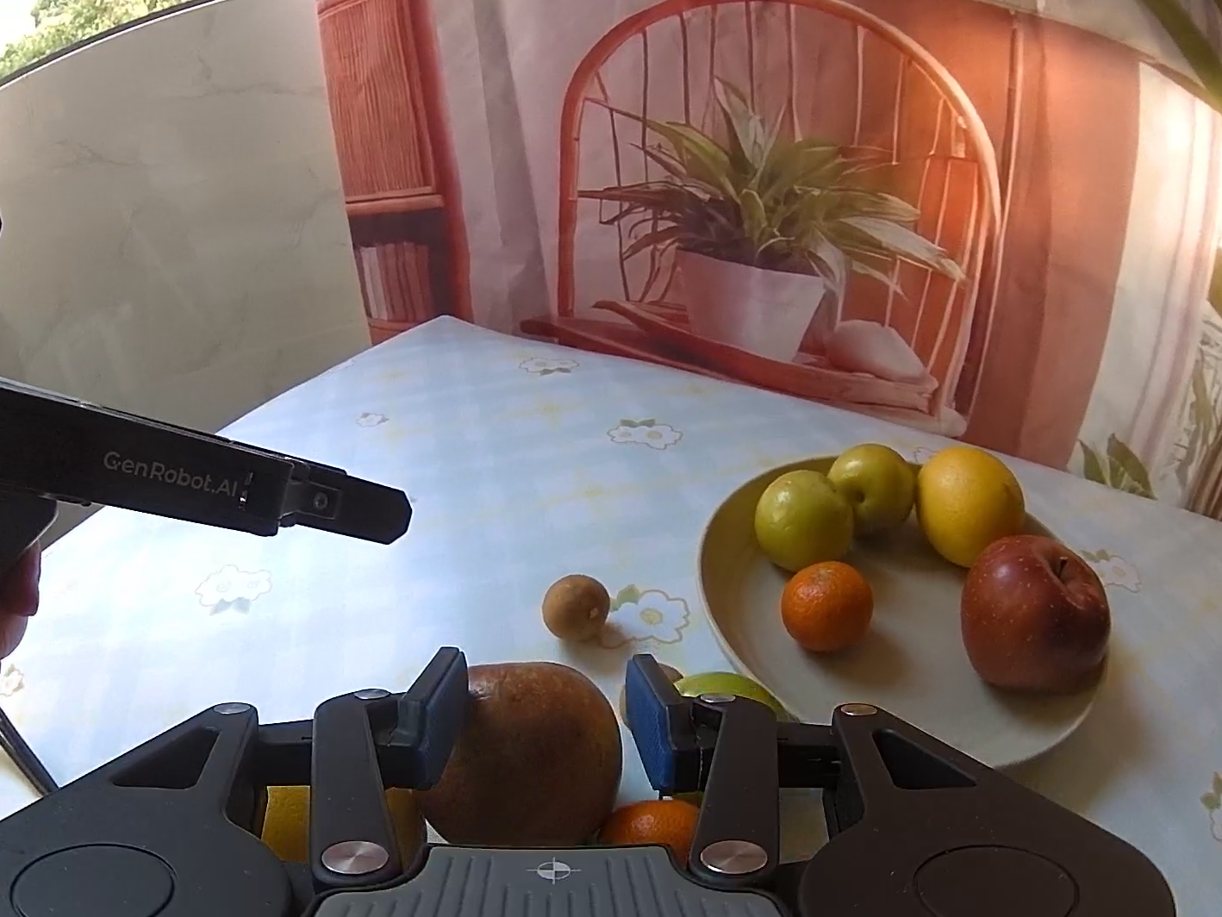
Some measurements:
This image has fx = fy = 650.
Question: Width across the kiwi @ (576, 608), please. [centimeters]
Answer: 2.6

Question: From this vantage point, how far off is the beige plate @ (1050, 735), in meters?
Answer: 0.169

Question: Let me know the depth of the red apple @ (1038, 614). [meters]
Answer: 0.177

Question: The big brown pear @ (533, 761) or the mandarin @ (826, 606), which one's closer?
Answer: big brown pear

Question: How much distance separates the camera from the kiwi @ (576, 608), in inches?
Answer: 10.0

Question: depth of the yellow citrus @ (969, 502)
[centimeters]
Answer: 24.8

